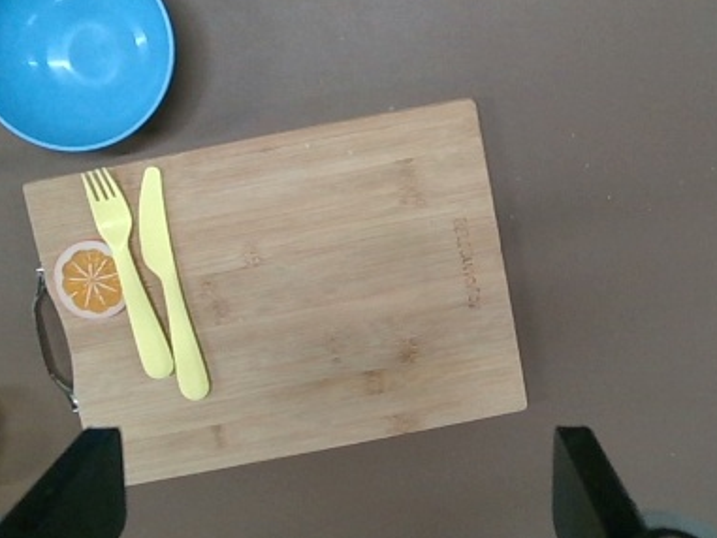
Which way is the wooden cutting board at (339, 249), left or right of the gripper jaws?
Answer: Left
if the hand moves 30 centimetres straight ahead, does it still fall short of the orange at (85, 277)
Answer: Yes
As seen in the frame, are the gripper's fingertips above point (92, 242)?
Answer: No
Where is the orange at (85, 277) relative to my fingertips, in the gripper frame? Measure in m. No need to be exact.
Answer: 0.21 metres left, 0.05 metres down and 0.36 metres forward
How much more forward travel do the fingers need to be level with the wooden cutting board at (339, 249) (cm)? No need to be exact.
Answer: 36 centimetres
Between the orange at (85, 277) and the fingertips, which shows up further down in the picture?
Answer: The fingertips
